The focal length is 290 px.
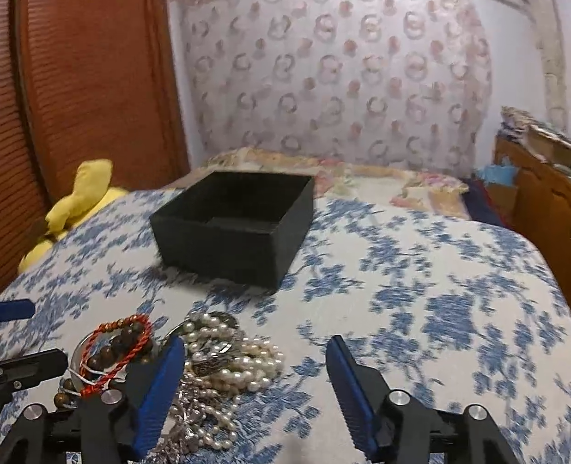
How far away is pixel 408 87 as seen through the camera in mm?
1704

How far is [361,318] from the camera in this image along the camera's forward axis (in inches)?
8.10

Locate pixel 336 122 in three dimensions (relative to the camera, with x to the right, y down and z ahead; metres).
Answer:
(0.384, -0.818, 1.987)

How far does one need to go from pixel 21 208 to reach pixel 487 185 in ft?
7.370

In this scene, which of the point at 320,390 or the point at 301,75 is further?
the point at 301,75

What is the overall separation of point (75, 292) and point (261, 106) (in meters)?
2.085

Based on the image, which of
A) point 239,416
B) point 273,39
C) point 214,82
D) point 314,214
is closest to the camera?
point 239,416

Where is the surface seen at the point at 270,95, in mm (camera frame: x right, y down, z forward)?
(-93, -1045, 1995)

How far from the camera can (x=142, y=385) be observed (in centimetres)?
6.9

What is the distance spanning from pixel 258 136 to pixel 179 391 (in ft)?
7.266

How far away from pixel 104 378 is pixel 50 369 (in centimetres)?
3.7

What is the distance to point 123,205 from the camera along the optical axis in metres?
0.430

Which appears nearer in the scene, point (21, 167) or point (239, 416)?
point (239, 416)

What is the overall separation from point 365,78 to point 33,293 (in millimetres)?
2117

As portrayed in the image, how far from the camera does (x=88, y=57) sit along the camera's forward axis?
718 millimetres

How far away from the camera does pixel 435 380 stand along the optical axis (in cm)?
15.3

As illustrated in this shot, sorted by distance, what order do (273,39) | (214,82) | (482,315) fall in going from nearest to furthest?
1. (482,315)
2. (273,39)
3. (214,82)

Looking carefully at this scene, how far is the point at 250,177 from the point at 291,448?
27.9 centimetres

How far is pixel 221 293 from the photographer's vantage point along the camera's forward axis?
0.775 ft

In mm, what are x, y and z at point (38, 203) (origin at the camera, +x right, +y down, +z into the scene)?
(-794, -128, 667)

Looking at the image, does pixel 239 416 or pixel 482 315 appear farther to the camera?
pixel 482 315

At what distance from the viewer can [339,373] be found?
0.092 meters

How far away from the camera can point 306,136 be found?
209.2 centimetres
